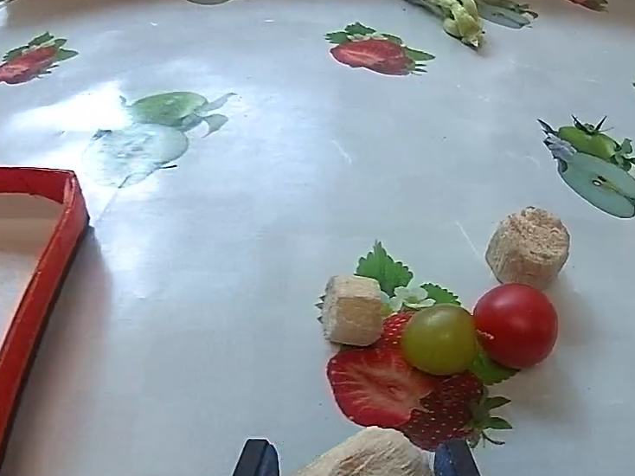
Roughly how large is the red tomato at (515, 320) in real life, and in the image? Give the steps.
Actual size ≈ 3.2 cm
Endpoints: (505, 283), (529, 366)
Size in the image = √((529 − 505)² + (366 − 283)²) = 86 px
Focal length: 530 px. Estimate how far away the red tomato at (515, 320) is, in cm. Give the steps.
Distance = focal length × actual size ÷ size in the image = 530 × 3.2 ÷ 86 = 19.7 cm
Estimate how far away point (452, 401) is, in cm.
19.1
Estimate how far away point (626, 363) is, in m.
0.208
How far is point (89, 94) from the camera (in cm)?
29.4
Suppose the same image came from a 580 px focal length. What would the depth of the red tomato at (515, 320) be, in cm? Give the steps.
Distance = focal length × actual size ÷ size in the image = 580 × 3.2 ÷ 86 = 21.6 cm
